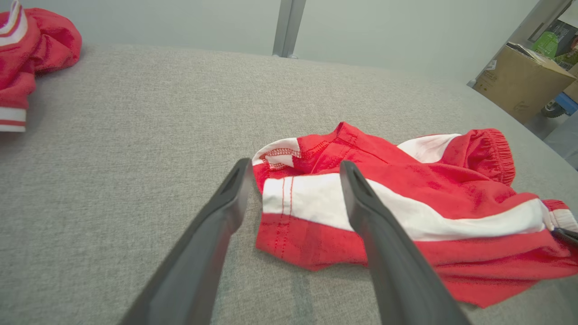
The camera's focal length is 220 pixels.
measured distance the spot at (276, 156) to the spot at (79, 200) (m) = 0.131
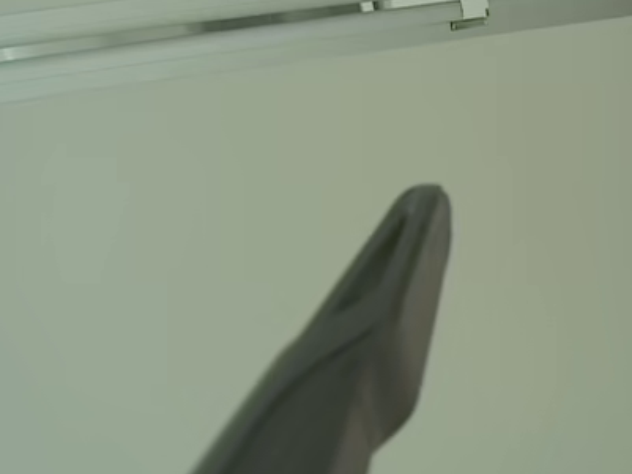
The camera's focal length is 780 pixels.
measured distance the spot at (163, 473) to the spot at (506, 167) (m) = 0.397
